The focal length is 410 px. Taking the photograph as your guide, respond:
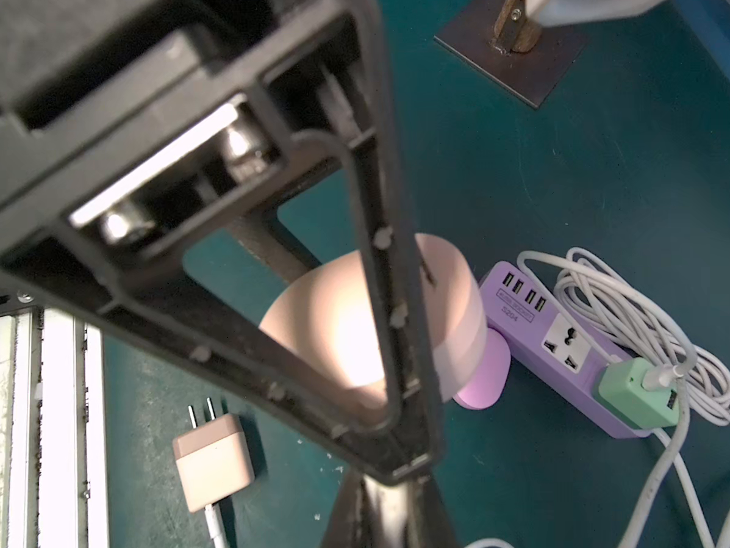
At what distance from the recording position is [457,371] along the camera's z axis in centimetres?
9.7

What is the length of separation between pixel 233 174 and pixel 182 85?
1.3 centimetres

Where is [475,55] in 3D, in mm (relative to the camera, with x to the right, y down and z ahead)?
(129, -237, 466)

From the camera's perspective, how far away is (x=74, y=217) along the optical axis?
0.190ft

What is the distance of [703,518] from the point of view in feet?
1.011

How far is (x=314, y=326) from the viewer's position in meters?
0.102

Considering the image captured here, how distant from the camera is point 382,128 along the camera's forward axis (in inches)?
2.35

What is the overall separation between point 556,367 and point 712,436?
150 millimetres

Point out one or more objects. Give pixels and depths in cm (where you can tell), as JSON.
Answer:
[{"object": "thick white cable", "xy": [650, 496]}, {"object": "peach headset case", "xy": [337, 328]}, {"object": "purple power strip", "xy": [552, 328], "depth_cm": 32.9}, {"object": "green adapter", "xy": [639, 390], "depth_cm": 27.7}]

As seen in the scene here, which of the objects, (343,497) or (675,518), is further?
(675,518)

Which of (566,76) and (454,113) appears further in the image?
(566,76)

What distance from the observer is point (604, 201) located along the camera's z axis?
41.2 cm

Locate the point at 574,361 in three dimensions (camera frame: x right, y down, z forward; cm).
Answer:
(16.7, 6.4, 32.2)

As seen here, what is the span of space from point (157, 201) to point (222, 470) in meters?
0.267

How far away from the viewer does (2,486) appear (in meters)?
0.292

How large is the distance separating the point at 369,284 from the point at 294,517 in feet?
0.915

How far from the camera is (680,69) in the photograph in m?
0.493

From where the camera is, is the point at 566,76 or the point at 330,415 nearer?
the point at 330,415
